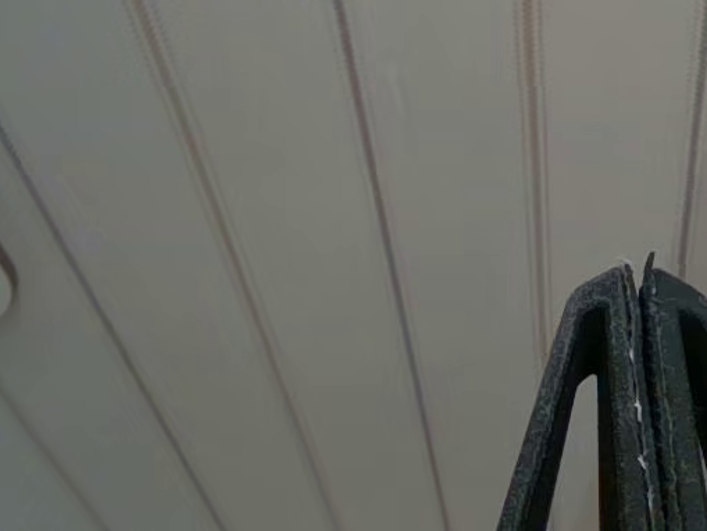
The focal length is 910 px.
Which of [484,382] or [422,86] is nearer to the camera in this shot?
[422,86]

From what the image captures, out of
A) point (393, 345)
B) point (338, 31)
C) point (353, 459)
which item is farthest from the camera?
point (353, 459)

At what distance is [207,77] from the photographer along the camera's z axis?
25.39 inches

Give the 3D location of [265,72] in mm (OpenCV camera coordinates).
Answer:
(-54, -126, 638)

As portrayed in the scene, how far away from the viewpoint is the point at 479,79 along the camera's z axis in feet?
2.06

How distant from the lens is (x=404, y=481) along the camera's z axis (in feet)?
3.13

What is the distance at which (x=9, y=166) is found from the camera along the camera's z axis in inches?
27.75

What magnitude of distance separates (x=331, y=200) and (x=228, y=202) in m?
0.07

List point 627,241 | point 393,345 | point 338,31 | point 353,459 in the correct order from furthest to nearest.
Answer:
point 353,459
point 393,345
point 627,241
point 338,31

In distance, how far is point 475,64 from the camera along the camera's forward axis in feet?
2.04

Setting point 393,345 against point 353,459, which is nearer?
point 393,345

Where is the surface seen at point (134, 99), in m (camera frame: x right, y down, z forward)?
(-0.141, -0.109, 0.659)

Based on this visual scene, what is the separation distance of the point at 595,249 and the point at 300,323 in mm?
257

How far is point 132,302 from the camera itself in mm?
790

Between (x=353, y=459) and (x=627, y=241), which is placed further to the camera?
(x=353, y=459)

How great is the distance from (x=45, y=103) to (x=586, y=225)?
1.280ft

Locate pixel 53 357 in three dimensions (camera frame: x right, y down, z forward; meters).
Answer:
(-0.248, 0.081, 0.840)

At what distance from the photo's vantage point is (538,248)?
72.7cm

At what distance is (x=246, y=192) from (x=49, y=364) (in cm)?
26.8

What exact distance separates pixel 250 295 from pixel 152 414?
7.45 inches

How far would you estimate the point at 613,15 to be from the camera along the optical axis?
1.928 feet

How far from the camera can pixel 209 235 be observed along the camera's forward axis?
2.422 ft

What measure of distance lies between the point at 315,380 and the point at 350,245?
0.544ft
